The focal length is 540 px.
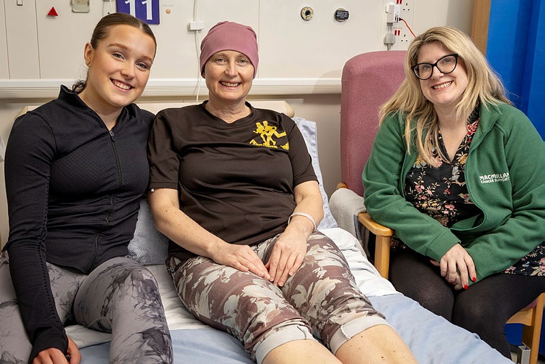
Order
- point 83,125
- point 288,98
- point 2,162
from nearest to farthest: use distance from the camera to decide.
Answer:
point 83,125
point 2,162
point 288,98

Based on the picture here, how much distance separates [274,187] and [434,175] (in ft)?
1.96

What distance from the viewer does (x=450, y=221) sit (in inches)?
79.0

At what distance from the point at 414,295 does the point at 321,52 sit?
143 centimetres

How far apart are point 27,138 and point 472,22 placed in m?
2.36

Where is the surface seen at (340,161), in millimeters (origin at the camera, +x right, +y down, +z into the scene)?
(339, -103, 2676)

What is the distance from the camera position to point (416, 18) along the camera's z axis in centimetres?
292

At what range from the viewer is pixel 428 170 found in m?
2.02

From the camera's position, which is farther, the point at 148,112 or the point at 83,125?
the point at 148,112

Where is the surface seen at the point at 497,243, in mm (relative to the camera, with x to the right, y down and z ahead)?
(785, 215, 1883)

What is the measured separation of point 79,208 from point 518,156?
58.4 inches

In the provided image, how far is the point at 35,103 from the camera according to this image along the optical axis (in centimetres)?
251

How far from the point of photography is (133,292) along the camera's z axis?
57.1 inches

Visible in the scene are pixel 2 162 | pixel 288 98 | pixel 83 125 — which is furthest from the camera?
pixel 288 98

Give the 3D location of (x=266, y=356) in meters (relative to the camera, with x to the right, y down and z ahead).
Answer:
(-0.02, 0.43, 1.32)

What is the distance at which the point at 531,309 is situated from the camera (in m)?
1.98

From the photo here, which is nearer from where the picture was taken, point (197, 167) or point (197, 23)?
point (197, 167)

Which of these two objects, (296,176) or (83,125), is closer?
(83,125)

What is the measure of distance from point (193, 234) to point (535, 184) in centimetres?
120

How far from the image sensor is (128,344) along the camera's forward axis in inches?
51.0

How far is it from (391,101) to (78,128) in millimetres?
1212

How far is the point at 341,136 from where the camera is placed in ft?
8.52

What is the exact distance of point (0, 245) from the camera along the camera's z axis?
7.43 feet
